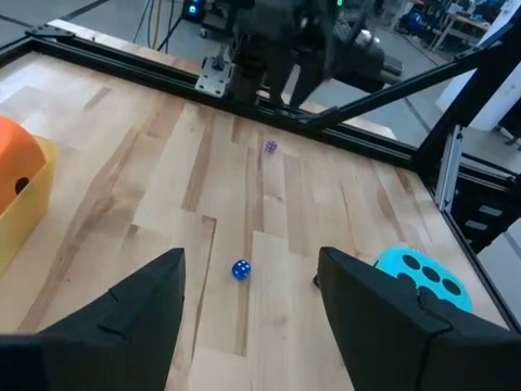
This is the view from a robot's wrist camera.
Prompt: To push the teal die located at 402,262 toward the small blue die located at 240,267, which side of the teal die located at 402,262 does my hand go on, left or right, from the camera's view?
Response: right

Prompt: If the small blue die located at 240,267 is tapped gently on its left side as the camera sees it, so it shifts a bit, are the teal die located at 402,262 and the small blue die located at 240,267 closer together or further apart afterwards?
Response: closer together

